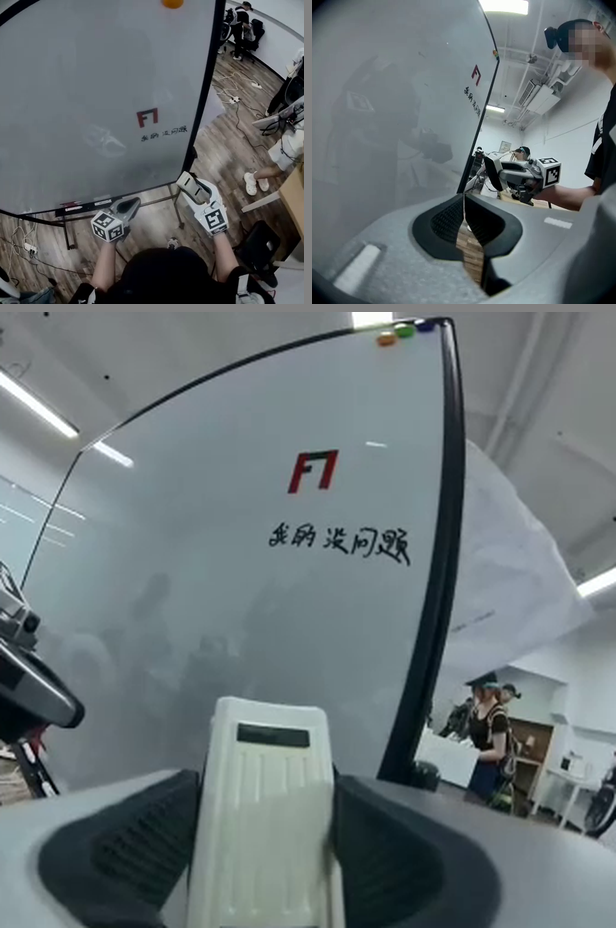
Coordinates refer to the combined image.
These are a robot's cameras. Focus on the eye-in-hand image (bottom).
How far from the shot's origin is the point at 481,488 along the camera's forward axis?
24.1 centimetres

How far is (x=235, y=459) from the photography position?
34.3 centimetres

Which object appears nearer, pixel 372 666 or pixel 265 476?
pixel 372 666

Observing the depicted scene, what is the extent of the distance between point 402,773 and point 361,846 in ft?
0.43

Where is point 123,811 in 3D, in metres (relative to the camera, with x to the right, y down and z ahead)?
(-0.045, 0.048, 0.051)

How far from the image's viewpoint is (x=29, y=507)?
2.46 meters

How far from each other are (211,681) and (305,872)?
0.21m

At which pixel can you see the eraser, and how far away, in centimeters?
(263, 813), 8.4 centimeters

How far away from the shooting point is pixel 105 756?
11.56 inches

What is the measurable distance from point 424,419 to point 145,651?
0.42m

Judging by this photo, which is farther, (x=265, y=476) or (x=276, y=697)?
(x=265, y=476)

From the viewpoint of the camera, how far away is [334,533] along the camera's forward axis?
25.9 centimetres

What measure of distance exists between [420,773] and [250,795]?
14.1 centimetres

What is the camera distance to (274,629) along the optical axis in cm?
25.4

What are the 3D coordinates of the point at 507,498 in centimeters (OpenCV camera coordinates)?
(19.5, -11.8, 23.7)

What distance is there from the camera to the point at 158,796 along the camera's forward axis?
64 mm

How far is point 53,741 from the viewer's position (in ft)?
1.19
